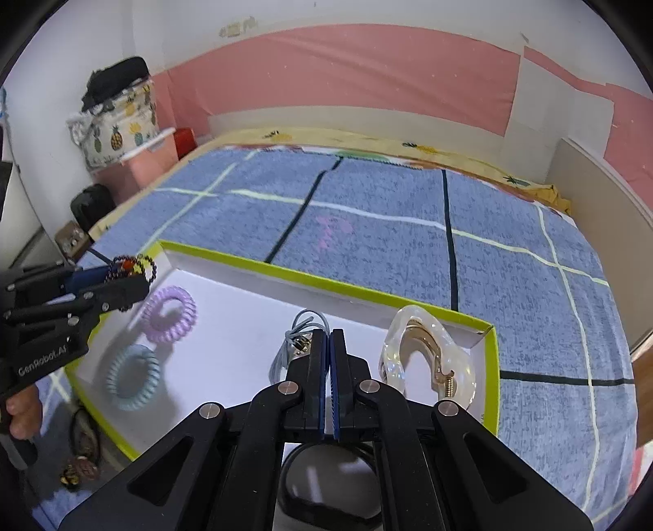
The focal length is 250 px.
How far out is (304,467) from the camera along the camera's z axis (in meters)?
0.108

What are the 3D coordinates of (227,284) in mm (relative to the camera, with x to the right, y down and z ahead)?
(-79, 9, 195)

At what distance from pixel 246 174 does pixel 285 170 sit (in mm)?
59

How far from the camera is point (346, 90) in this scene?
0.987m

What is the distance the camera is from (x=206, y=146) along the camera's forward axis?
1.210 metres

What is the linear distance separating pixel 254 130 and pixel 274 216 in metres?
1.351

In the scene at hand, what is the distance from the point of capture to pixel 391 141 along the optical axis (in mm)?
1102

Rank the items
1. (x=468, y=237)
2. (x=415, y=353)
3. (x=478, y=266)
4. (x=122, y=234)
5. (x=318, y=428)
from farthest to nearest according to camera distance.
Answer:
1. (x=122, y=234)
2. (x=468, y=237)
3. (x=478, y=266)
4. (x=415, y=353)
5. (x=318, y=428)

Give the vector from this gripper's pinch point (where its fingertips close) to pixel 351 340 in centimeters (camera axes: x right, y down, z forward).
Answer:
(1.7, 0.8, 3.4)

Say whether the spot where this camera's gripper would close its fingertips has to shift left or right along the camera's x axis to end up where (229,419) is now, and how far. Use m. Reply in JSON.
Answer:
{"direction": "left", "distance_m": 0.030}

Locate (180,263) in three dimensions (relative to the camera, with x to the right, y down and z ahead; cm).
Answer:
(-13.2, -1.0, 20.1)

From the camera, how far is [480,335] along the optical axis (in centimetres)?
13.8

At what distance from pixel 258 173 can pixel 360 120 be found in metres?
1.016

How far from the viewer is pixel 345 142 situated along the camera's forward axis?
3.614ft

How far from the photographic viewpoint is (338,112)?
1087 mm

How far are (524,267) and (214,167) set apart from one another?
46.6 cm

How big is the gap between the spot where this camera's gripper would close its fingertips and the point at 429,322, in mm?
58

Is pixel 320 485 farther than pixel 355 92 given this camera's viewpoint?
No

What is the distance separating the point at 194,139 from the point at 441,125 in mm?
1481

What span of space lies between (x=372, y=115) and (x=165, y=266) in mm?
1207

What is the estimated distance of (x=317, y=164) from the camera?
34.4cm

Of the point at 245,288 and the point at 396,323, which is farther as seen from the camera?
the point at 245,288

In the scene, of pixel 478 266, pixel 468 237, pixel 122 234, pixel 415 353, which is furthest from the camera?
pixel 122 234

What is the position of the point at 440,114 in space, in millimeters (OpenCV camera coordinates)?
(544, -751, 911)

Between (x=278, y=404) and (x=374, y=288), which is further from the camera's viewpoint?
(x=374, y=288)

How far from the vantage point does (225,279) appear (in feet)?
0.630

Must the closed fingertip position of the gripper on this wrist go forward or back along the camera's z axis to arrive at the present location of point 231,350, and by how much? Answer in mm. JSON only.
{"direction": "forward", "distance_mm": 29}
